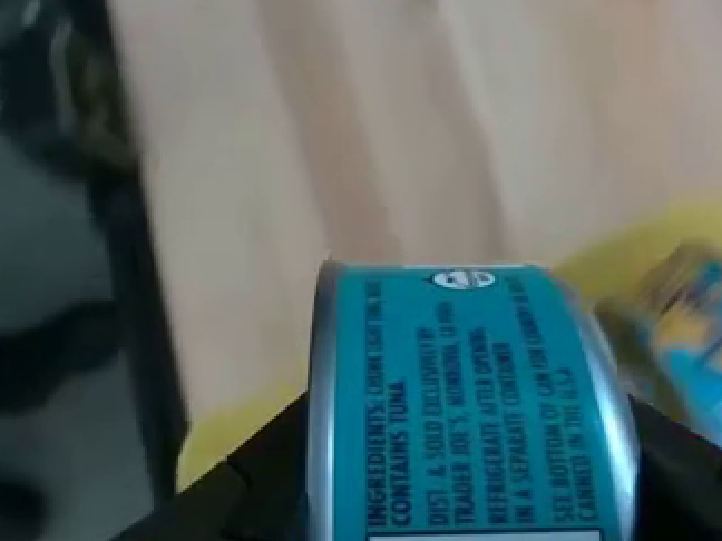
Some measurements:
Q1. Quick one: point (x=364, y=417) nearer the lens than point (x=83, y=47)?
A1. yes

Q2. What's the distance to point (x=362, y=210) from the camera position in inches? Number only.
A2. 11.5

Q3. Tell me how far into the scene point (x=212, y=263) sits, measured from the camera. Measure in inches. Number only.
A3. 11.8

Q4. In this photo, does point (x=591, y=101) lie less than 8 inches from the point the shot was taken from?
A4. no

Q5. How much farther away does point (x=640, y=70) sit than point (x=449, y=292) in inches? Number only.
A5. 7.5

Q6. Find the distance between point (x=212, y=263) and point (x=591, y=101). Measure in inches. Number only.
A6. 6.5

Q7. What's the 3D distance point (x=83, y=47) to point (x=362, y=210) in inches? Number only.
A7. 4.9

